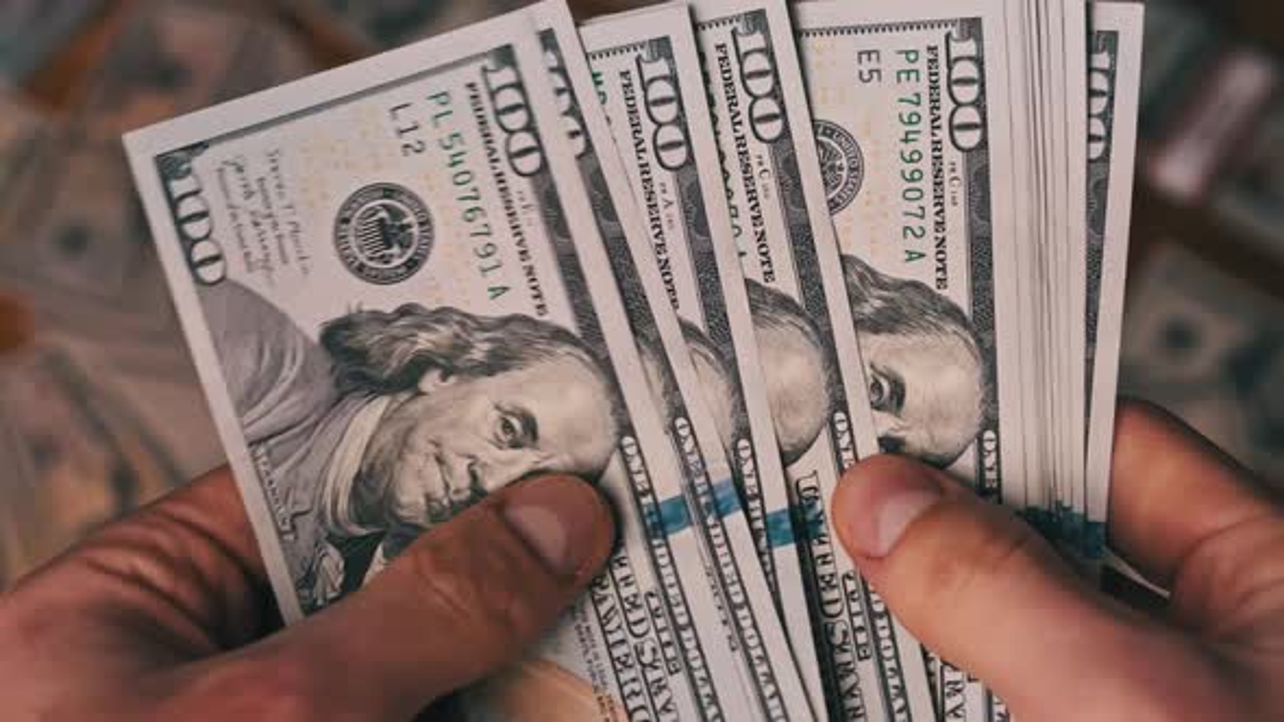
[request] Which is the far one, the federal reserve seal at <384, 233> or the spot at <1280, 305>?
[reply] The farther one is the spot at <1280, 305>.
[request] From this vantage point, how far off is the spot at <1195, 396>?
[reply] The spot at <1195, 396> sits about 307 mm away.
[request] In this picture, how far from the camera is the spot at <1239, 118>?
[reply] Roughly 300 mm.
[request] Quick sanity check: the spot at <1193, 70> more than 500 mm out from the camera?
[reply] No
[request] dist the spot at <1239, 118> to the federal reserve seal at <384, 233>?
[reply] approx 156 mm
[request] Q: distance between the spot at <1195, 396> and the spot at <1280, 305>?
[reply] Roughly 22 mm in a straight line.
